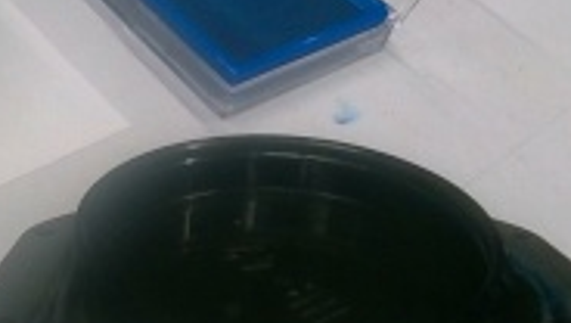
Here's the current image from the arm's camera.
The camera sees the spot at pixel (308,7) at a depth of 0.263m.
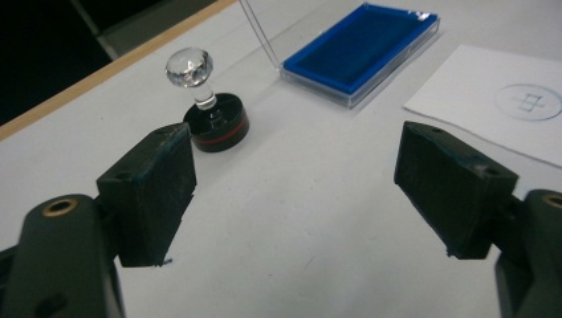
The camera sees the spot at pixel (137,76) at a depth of 0.366m.
